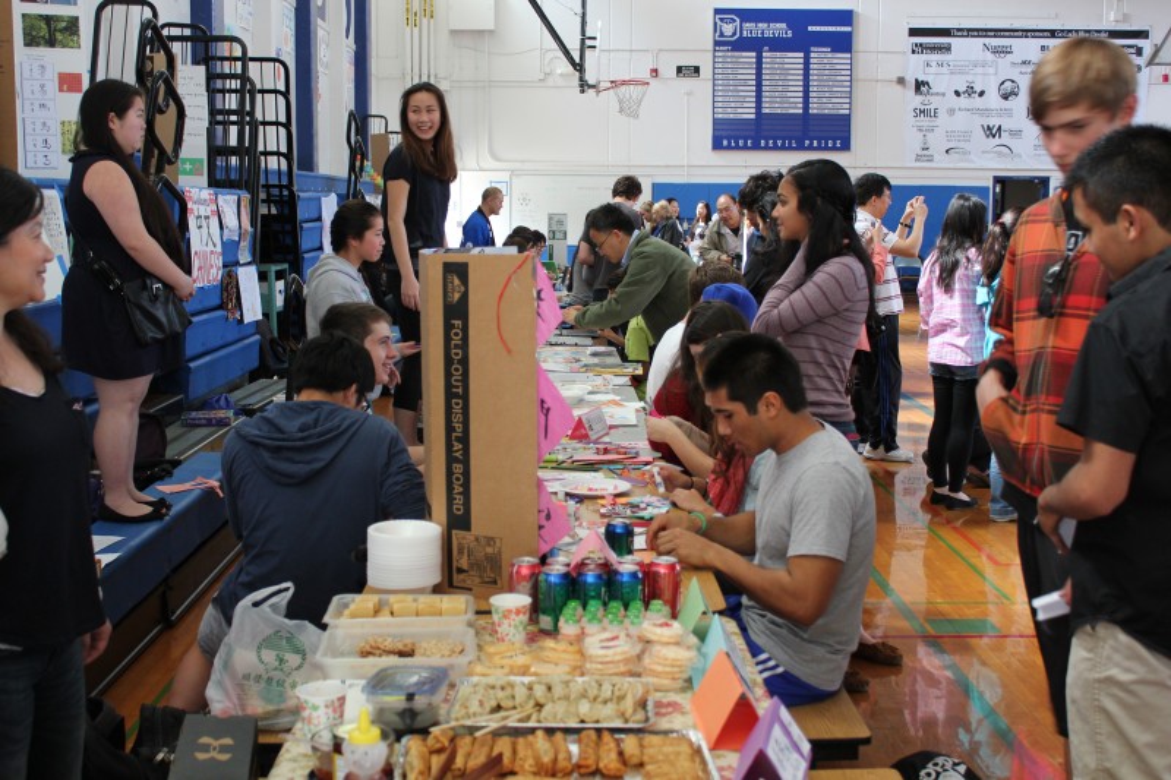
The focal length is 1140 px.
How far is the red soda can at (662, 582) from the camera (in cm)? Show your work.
Opposite edges: (673, 557), (670, 615)
Physical size ≈ 11.5 cm
Size in pixels = √((673 - 670)² + (615 - 557)²) = 58 px
Depth = focal length × physical size / size in pixels = 1140 × 11.5 / 58 = 226.0 cm
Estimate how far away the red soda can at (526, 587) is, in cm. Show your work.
Opposite edges: (535, 557), (530, 621)
Physical size ≈ 12.8 cm
Size in pixels = √((535 - 530)² + (621 - 557)²) = 64 px
Depth = focal length × physical size / size in pixels = 1140 × 12.8 / 64 = 228.0 cm
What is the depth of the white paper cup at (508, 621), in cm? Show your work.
Opposite edges: (510, 592), (510, 643)
Physical size ≈ 9.4 cm
Size in pixels = 643 - 592 = 51 px
Depth = focal length × physical size / size in pixels = 1140 × 9.4 / 51 = 210.1 cm
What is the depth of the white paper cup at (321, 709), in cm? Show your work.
Opposite edges: (308, 682), (308, 738)
Physical size ≈ 8.4 cm
Size in pixels = 738 - 682 = 56 px
Depth = focal length × physical size / size in pixels = 1140 × 8.4 / 56 = 171.0 cm
